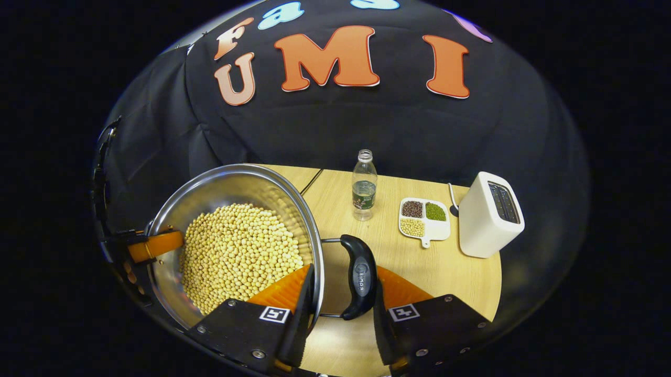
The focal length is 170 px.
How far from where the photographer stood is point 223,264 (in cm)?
15.2

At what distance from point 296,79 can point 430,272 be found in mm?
604

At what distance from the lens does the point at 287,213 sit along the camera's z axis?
0.175m

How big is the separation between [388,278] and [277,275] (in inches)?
4.60

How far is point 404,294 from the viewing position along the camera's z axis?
3.08 inches

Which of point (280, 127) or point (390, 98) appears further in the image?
point (280, 127)

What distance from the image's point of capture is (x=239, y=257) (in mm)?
159

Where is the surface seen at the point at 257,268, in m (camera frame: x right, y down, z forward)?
(-0.088, 0.096, 0.152)

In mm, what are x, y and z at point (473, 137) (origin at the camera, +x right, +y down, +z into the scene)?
(378, -172, 322)

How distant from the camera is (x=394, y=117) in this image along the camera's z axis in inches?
14.75

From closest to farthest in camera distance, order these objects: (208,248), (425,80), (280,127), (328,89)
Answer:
1. (208,248)
2. (425,80)
3. (328,89)
4. (280,127)

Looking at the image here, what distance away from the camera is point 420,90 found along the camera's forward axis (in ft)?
0.957

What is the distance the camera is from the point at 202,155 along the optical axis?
1.774 ft

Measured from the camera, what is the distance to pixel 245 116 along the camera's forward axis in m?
0.457

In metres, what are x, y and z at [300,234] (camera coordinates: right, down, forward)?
(-0.037, 0.050, 0.166)

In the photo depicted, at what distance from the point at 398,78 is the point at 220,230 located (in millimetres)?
484

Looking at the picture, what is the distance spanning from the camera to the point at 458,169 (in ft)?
1.362

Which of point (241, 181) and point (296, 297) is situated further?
point (241, 181)

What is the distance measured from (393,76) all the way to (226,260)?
19.79 inches

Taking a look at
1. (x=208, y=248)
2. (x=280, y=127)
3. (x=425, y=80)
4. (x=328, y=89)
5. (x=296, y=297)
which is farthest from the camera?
(x=280, y=127)

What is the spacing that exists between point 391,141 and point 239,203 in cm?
41.1

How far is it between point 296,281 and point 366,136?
0.438 m
